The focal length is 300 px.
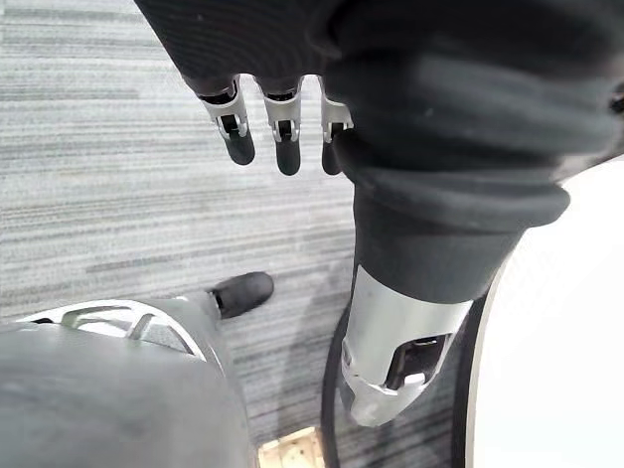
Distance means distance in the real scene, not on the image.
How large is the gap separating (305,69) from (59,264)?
1.954 feet

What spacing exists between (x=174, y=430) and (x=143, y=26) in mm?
788

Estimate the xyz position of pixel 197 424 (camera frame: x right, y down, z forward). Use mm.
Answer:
(-52, 86, 135)

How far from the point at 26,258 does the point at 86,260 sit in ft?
0.28

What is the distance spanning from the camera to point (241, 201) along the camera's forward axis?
0.61 meters

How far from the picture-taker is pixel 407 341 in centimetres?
7.6

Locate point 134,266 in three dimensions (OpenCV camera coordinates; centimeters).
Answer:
(-30.6, 5.7, 52.9)

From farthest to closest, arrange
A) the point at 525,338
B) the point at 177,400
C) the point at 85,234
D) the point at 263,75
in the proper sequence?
the point at 85,234 → the point at 525,338 → the point at 177,400 → the point at 263,75

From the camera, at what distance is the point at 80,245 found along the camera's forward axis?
51.7cm

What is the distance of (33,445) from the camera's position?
0.274ft

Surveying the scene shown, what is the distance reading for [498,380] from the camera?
0.27 meters

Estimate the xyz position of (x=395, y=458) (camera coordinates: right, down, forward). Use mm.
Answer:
(156, 416, 542)

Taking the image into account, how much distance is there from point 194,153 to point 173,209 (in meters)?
0.12

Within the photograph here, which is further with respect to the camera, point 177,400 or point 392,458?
point 392,458

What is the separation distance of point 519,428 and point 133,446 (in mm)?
309

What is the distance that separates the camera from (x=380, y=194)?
62mm

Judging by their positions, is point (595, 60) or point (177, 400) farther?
point (177, 400)

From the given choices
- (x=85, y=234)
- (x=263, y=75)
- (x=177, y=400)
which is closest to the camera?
(x=263, y=75)

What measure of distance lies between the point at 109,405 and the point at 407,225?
0.13 metres

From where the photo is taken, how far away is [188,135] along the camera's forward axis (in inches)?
24.24

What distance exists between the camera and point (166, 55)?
2.120 feet

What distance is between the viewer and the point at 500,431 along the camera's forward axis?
25.6cm

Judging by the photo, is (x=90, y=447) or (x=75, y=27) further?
(x=75, y=27)
